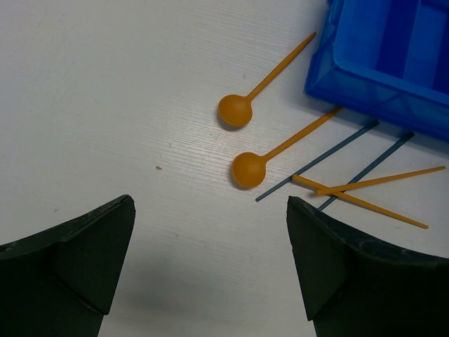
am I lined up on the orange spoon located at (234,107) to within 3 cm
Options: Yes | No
No
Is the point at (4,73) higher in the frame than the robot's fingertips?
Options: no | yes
yes
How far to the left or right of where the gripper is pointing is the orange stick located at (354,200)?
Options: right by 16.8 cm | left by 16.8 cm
right by 16.8 cm
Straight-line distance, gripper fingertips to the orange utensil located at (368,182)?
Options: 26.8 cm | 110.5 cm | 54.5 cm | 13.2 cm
26.8 cm
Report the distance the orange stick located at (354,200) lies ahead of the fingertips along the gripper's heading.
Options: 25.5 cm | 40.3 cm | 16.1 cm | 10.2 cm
10.2 cm
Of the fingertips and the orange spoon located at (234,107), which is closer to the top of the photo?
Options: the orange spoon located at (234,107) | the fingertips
the orange spoon located at (234,107)
